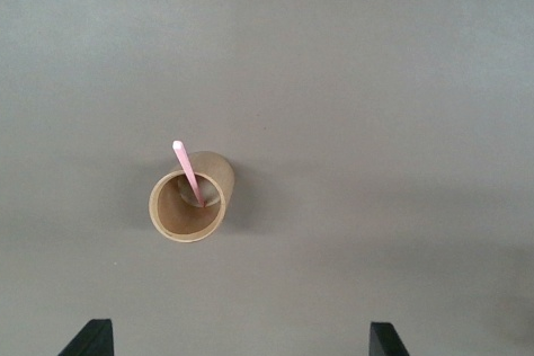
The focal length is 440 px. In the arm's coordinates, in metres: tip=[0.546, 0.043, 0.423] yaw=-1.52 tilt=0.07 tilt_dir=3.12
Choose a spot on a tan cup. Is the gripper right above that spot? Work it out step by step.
Tan cup: pixel (185, 222)
Going straight down, the gripper lands at: (264, 160)
Gap right in the picture ≈ -0.092 m
Gap up in the picture ≈ -0.060 m
Picture right, in the arm's axes = (cos(yaw), sin(yaw)) = (cos(-1.52), sin(-1.52)) = (0.051, -0.999)
Picture up, in the arm's axes = (-sin(yaw), cos(yaw)) = (0.999, 0.051)
Move = gap right * picture right + gap up * picture up = -0.092 * (0.051, -0.999) + (-0.060) * (0.999, 0.051) = (-0.065, 0.089) m
Target = tip + move = (0.546, 0.043) + (-0.065, 0.089) = (0.481, 0.132) m
Length of the move = sqrt((-0.065)^2 + 0.089^2) = 0.110 m
Lined up (within 0.02 m)? 0.110 >= 0.02, so no
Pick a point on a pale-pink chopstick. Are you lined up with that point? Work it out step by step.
Pale-pink chopstick: pixel (189, 174)
Going straight down, the gripper lands at: (264, 160)
Gap right in the picture ≈ -0.072 m
Gap up in the picture ≈ 0.009 m (measured parallel to the ground, though from here the point appears below the landing spot)
Picture right, in the arm's axes = (cos(yaw), sin(yaw)) = (cos(-1.52), sin(-1.52)) = (0.051, -0.999)
Picture up, in the arm's axes = (-sin(yaw), cos(yaw)) = (0.999, 0.051)
Move = gap right * picture right + gap up * picture up = -0.072 * (0.051, -0.999) + 0.009 * (0.999, 0.051) = (0.005, 0.072) m
Target = tip + move = (0.546, 0.043) + (0.005, 0.072) = (0.551, 0.115) m
Length of the move = sqrt(0.005^2 + 0.072^2) = 0.072 m
Lined up (within 0.02 m)? 0.072 >= 0.02, so no
